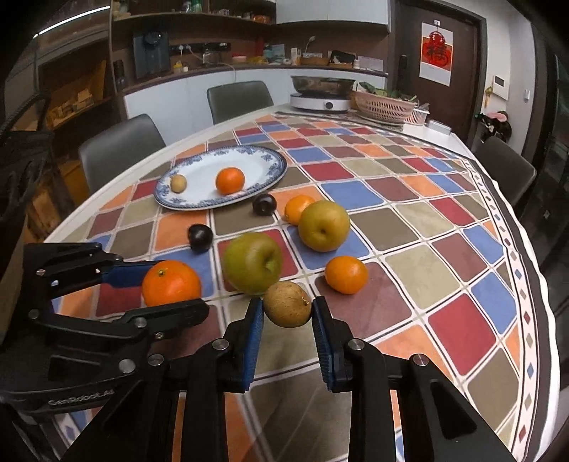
nearer the camera, the spot at pixel <123, 234> or the spot at pixel <201, 320> = The spot at pixel <201, 320>
the spot at pixel <399, 378>-the spot at pixel <390, 224> closer to camera = The spot at pixel <399, 378>
the spot at pixel <476, 241> depth value = 22.1 centimetres
camera proximity the spot at pixel <114, 235> vs the spot at pixel <290, 166> = The spot at pixel <114, 235>
